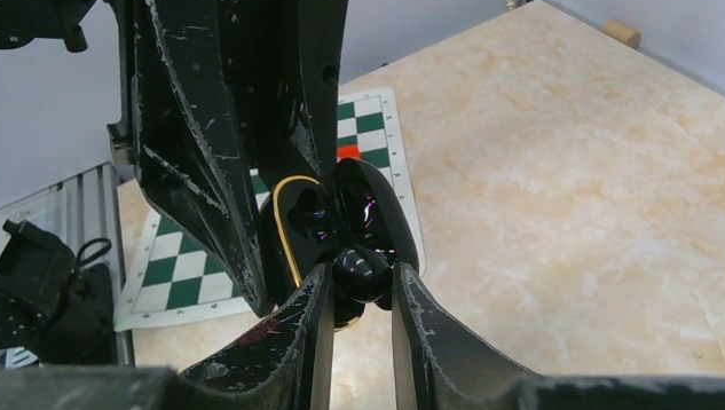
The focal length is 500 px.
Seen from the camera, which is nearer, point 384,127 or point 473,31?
point 384,127

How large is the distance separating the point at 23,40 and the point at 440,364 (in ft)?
0.852

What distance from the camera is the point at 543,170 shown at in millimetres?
541

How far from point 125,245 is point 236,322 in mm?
210

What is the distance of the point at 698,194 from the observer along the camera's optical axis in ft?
1.553

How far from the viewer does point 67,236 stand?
2.114 feet

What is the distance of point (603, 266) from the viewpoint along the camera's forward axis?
447 mm

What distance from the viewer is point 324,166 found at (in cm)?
18.4

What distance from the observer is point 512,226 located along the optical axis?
0.500 metres

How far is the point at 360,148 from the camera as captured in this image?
63.2cm

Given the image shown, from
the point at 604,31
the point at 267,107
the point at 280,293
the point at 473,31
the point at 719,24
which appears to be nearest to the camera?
the point at 280,293

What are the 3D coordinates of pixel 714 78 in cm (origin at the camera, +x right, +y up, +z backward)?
(43.2, 15.5, -58.8)

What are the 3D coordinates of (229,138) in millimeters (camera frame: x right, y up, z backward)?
(-44, 22, -166)

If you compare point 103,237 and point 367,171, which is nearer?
point 367,171

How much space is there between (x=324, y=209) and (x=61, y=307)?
0.407 metres

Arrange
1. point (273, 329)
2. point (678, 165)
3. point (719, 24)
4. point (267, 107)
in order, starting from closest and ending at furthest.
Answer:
1. point (273, 329)
2. point (267, 107)
3. point (678, 165)
4. point (719, 24)

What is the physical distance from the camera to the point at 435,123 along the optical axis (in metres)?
0.636

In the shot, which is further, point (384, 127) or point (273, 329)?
point (384, 127)

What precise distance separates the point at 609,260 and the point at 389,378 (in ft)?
0.749

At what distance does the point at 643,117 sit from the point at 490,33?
0.278m

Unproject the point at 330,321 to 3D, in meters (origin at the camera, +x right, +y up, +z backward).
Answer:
(-0.008, -0.030, -0.127)

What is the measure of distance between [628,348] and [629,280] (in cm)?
6.7

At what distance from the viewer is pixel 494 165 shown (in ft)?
1.848
